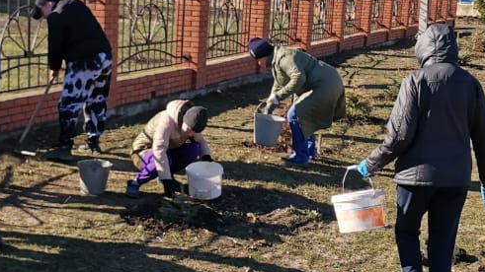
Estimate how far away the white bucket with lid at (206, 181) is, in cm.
708.2
